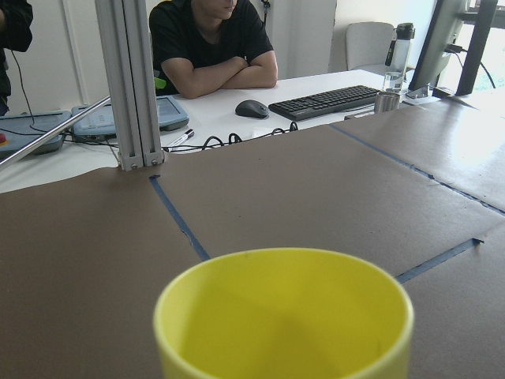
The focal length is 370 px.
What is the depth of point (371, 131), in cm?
76.2
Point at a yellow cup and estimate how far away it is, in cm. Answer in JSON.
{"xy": [276, 313], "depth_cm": 13.6}
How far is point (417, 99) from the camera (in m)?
1.062
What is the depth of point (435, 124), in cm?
80.6
